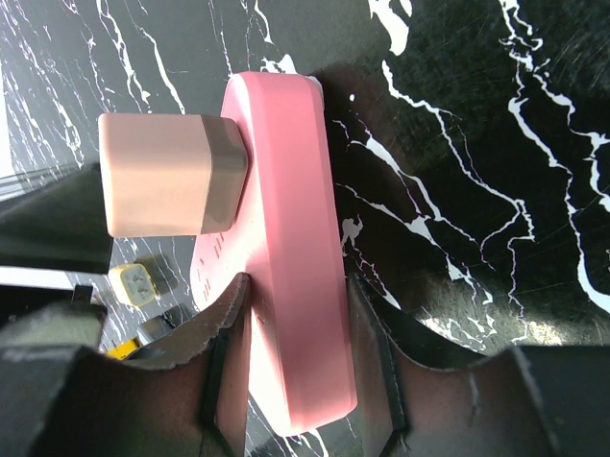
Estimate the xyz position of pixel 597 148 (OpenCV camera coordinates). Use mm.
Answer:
(74, -20, 94)

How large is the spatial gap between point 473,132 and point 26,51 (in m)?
0.507

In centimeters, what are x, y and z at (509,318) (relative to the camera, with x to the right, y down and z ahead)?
(7.0, 3.1, 12.6)

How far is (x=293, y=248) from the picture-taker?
12.6 cm

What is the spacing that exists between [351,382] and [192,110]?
0.570 feet

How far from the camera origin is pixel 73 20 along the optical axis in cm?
29.9

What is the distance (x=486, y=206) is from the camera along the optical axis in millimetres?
119

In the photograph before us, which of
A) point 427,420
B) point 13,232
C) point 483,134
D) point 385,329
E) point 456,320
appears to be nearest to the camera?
point 427,420

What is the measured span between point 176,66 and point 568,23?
0.634 feet

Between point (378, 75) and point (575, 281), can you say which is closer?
point (575, 281)

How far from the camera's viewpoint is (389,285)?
160 millimetres

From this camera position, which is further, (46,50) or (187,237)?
(46,50)

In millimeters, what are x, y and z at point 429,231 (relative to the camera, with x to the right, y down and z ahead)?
(46, 1, 137)

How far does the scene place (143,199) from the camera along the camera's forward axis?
12.2 centimetres

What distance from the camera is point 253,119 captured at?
125mm

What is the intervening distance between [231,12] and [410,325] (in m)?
0.157

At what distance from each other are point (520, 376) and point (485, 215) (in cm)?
9.5

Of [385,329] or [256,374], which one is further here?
[256,374]

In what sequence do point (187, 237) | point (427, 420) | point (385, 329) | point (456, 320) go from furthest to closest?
point (187, 237)
point (456, 320)
point (385, 329)
point (427, 420)

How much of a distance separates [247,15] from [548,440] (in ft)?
0.585

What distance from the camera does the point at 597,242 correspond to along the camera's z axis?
10.1 cm

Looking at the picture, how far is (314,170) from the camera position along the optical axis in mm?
129

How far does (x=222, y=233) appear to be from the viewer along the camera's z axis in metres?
0.168
